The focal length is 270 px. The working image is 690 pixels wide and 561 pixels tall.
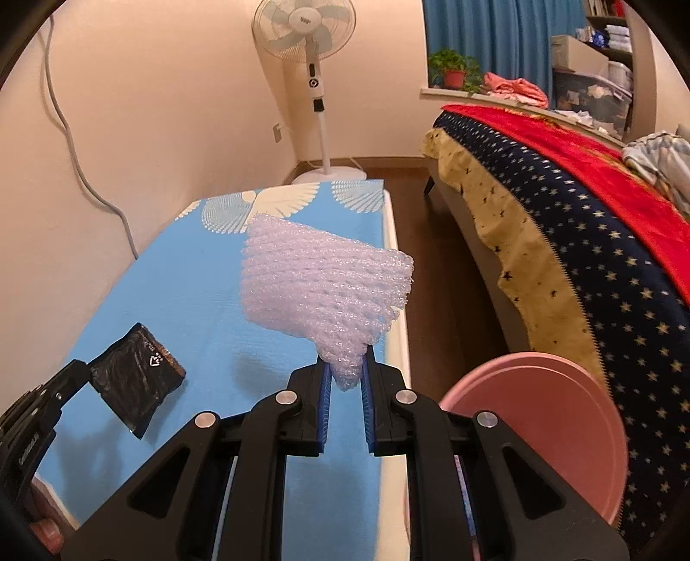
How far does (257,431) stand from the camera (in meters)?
0.06

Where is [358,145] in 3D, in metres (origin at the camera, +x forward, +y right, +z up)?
(1.393, 0.078, 0.803)

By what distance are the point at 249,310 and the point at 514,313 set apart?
1.496 ft

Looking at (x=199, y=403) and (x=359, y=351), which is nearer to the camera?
(x=359, y=351)

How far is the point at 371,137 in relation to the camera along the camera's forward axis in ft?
4.45

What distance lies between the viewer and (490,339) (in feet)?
2.08

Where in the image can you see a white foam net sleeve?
(319, 281)

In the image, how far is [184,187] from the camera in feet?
1.78

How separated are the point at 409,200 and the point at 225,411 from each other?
1.21 meters

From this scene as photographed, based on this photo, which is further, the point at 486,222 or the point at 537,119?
the point at 537,119

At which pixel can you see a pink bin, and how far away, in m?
[539,432], 0.238 m

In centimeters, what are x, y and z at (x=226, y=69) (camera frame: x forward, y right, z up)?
(60.7, -40.0, 72.1)

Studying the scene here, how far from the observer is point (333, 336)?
104mm

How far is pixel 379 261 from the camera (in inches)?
4.30

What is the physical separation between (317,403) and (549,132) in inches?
30.69

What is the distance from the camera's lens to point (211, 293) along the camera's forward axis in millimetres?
321

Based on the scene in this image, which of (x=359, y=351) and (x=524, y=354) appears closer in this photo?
(x=359, y=351)

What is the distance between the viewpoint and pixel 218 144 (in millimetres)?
669

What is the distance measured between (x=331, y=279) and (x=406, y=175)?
1.50m
